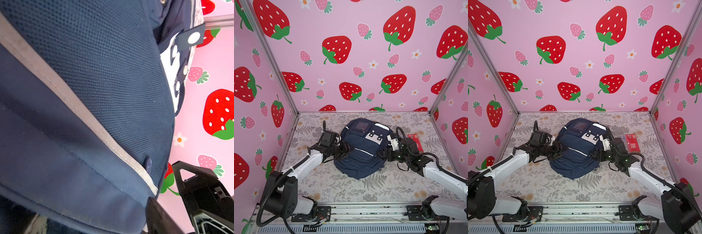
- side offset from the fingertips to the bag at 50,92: Left 22 millimetres.
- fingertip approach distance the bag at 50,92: 12 millimetres.
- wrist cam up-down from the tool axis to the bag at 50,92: Up 64 millimetres.
